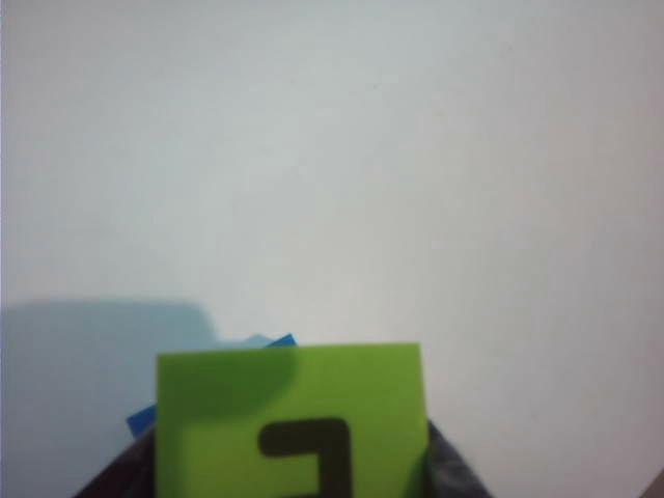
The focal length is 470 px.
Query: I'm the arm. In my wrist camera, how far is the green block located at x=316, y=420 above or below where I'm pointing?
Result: Up 1.3 centimeters
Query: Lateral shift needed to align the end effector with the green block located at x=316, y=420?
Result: Right 0.5 centimeters
